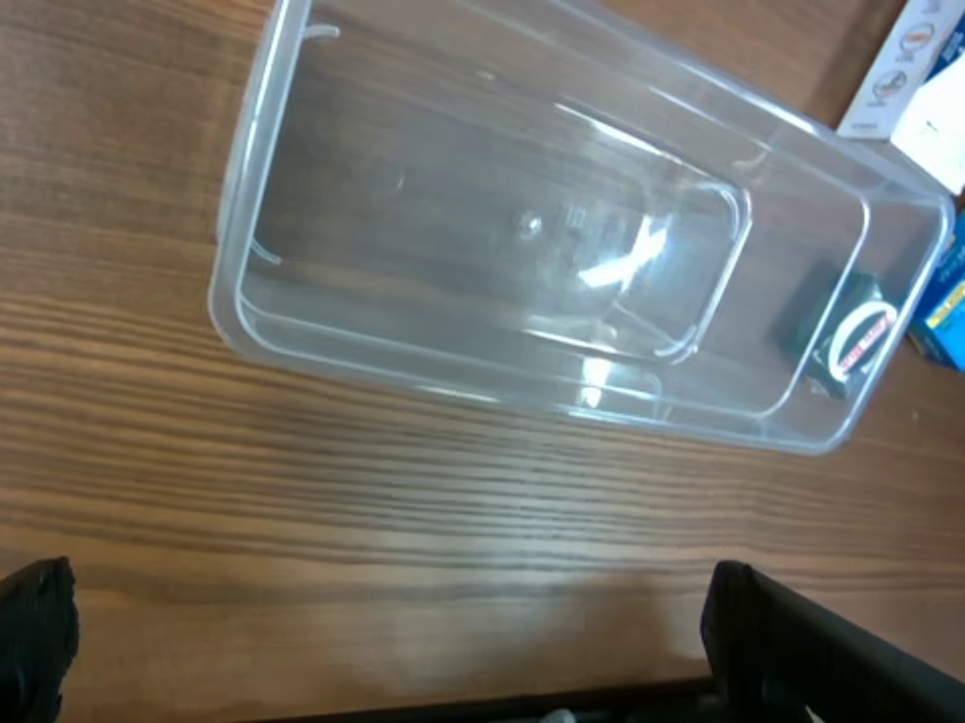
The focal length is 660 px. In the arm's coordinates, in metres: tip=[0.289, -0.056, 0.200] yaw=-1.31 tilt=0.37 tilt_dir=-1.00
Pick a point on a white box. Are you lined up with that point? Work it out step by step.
White box: at (947, 77)
Going straight down, the gripper lands at: (255, 346)
Error right in the image: about 0.378 m
Error up in the image: about 0.095 m
Image right, in the arm's axes = (cos(yaw), sin(yaw)) = (cos(-1.31), sin(-1.31)) = (0.258, -0.966)
Image up, in the arm's axes = (-sin(yaw), cos(yaw)) = (0.966, 0.258)
Move = error right * image right + error up * image up = 0.378 * (0.258, -0.966) + 0.095 * (0.966, 0.258) = (0.189, -0.341) m
Target = tip + move = (0.289, -0.056) + (0.189, -0.341) = (0.478, -0.397) m
Length of the move = sqrt(0.189^2 + (-0.341)^2) = 0.390 m
Lined up (within 0.02 m)? 0.390 >= 0.02, so no
